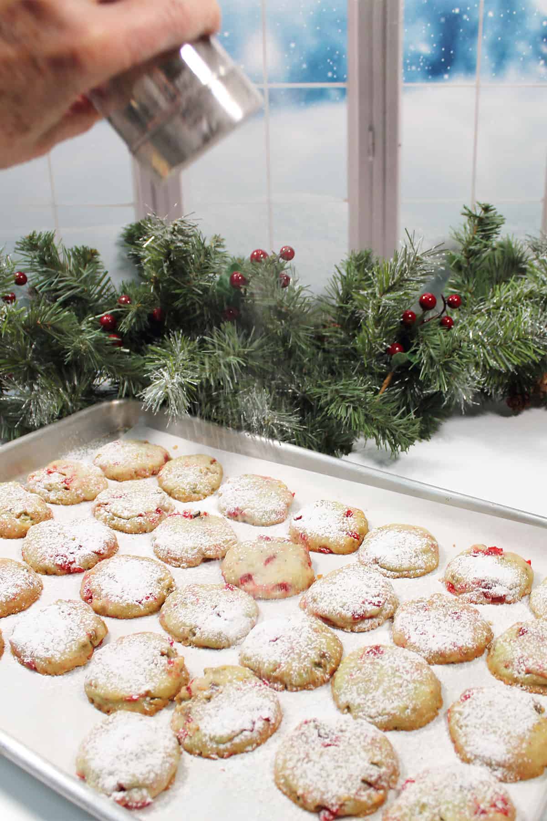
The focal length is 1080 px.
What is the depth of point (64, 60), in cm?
31.2
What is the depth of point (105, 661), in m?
0.546
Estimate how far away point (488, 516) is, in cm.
64.0
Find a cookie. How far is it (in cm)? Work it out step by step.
Location: (387, 688)
Opposite edges: (334, 674), (442, 702)
Span in the image = sqrt((442 - 334)**2 + (702 - 674)**2) = 112 px
Real span ~ 5.4 cm
Distance = focal length * real span / span in the image = 1080 * 5.4 / 112 = 52.1 cm
